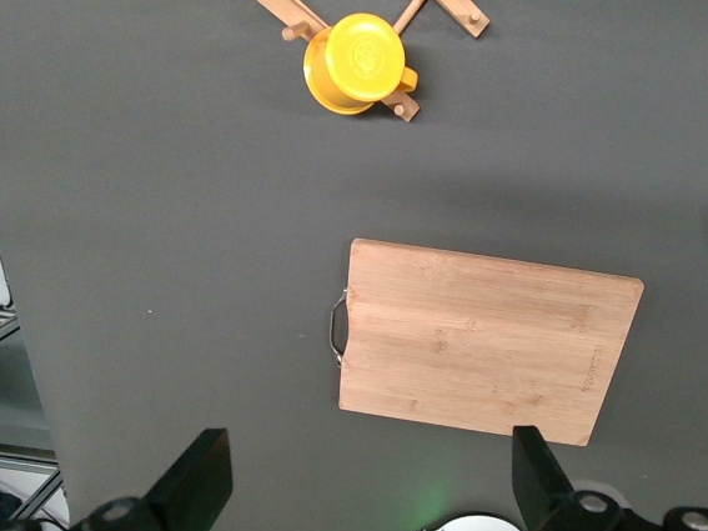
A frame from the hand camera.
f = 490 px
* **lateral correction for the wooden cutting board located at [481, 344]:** Right by 10.4cm
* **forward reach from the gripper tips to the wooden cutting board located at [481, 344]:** 41.9cm
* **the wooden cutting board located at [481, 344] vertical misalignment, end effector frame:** Down by 5.8cm
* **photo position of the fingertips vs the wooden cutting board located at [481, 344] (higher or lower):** Lower
